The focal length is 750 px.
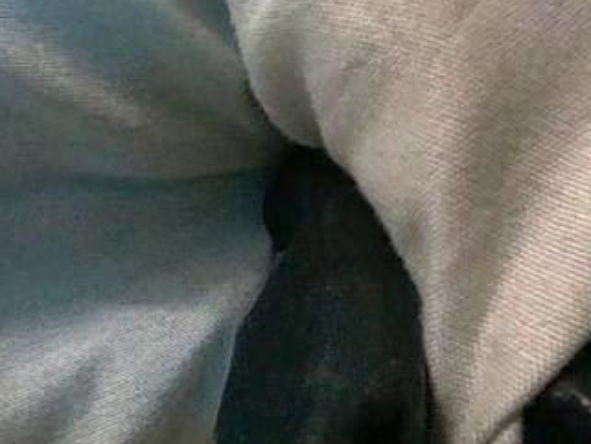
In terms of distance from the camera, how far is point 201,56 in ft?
0.24

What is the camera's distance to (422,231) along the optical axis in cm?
6.1

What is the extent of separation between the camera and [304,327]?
6.2 cm

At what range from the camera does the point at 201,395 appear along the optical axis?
0.277 feet

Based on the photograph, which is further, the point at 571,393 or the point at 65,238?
the point at 65,238

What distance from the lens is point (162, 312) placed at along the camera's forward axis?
0.284 feet

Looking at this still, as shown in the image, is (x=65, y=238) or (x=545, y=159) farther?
(x=65, y=238)

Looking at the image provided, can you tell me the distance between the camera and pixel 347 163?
66 millimetres

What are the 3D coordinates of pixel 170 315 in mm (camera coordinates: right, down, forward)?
(-14, 10, 87)

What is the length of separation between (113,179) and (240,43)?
0.02 m

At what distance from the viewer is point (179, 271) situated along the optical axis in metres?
0.09

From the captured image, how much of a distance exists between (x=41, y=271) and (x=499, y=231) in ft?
0.16

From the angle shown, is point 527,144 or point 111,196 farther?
point 111,196

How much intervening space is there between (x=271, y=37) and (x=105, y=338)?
39mm

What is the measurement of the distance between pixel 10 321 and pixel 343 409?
0.04 meters

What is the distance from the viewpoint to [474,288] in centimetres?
5.9

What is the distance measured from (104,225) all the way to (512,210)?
45 mm

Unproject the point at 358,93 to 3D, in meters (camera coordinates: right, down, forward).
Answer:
(0.005, -0.011, 0.060)

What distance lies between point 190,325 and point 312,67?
0.04m

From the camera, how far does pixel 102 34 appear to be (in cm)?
7.0

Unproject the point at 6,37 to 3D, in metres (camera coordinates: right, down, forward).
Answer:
(-0.025, -0.016, 0.068)
